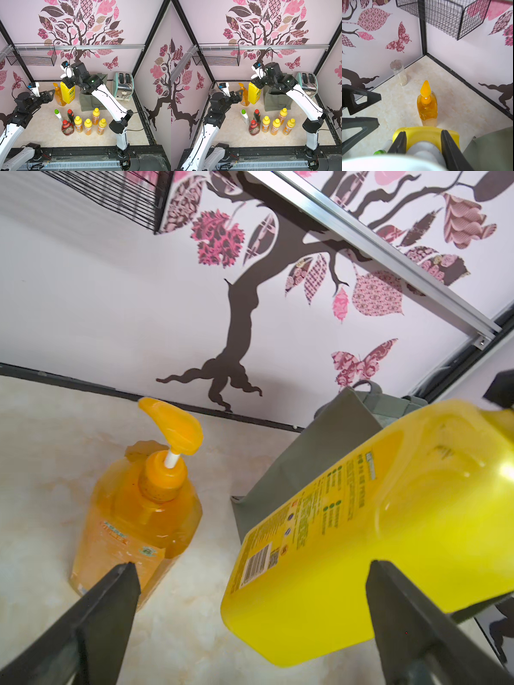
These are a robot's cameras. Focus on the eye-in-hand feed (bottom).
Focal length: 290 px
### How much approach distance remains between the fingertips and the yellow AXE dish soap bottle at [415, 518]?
3.0 cm.

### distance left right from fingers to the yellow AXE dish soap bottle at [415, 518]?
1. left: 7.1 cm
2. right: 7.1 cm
2. right: 7.1 cm

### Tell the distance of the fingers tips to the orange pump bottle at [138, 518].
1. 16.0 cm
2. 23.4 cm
1. 16.0 cm

